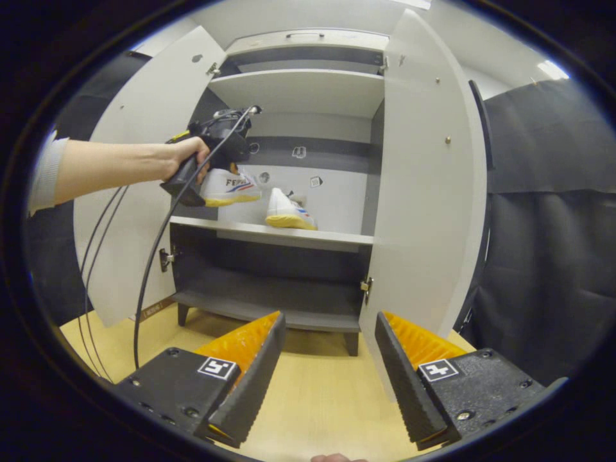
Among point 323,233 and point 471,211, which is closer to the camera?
point 471,211

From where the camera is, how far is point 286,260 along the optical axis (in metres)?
0.624

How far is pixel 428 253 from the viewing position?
0.540ft

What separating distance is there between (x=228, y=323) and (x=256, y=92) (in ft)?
2.501

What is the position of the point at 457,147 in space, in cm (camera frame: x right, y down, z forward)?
(12.0, -8.1, 12.2)

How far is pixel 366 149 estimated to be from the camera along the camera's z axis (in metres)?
0.602

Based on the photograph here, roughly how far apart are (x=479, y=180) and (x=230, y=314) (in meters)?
0.453

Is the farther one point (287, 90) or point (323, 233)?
point (287, 90)

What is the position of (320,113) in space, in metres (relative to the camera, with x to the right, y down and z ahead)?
(0.031, -0.464, 0.603)

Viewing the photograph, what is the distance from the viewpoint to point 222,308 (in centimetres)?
38.0

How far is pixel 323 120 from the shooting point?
60.5cm

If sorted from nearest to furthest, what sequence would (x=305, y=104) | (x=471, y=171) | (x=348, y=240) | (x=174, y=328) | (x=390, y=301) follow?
(x=471, y=171), (x=390, y=301), (x=348, y=240), (x=174, y=328), (x=305, y=104)

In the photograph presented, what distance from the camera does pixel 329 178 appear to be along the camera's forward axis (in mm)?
627

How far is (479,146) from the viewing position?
0.327ft

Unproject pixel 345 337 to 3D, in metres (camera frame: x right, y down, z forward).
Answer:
(0.079, 0.272, 0.398)

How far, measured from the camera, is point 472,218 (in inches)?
4.25

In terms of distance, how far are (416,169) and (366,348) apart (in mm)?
463

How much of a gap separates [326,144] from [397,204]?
456 millimetres

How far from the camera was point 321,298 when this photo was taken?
0.473m

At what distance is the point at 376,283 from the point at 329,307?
0.563 feet

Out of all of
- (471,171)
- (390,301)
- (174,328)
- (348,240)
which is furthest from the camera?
(174,328)

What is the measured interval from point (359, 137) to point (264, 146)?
319mm

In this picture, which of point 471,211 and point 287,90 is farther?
point 287,90
